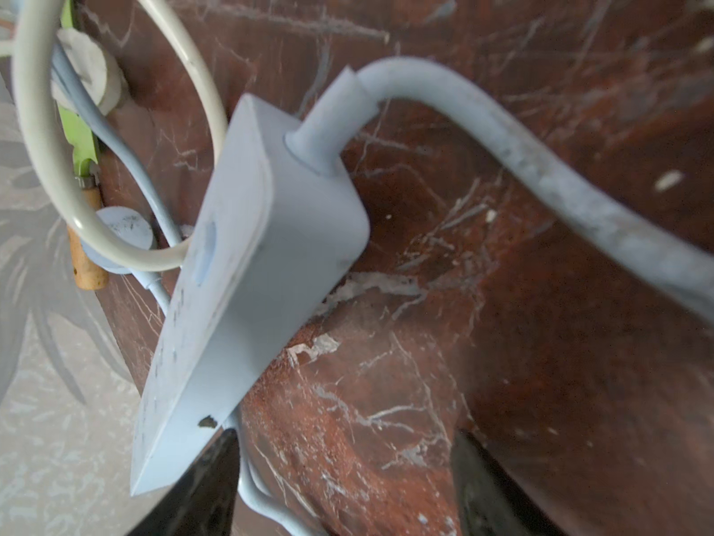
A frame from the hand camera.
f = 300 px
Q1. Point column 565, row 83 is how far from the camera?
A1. approx. 63 millimeters

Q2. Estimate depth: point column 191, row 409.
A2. approx. 106 millimeters

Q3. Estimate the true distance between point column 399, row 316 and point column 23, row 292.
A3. approx. 431 millimeters

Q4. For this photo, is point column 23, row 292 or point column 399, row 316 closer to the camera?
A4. point column 399, row 316

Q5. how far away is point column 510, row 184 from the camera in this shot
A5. approx. 73 millimeters

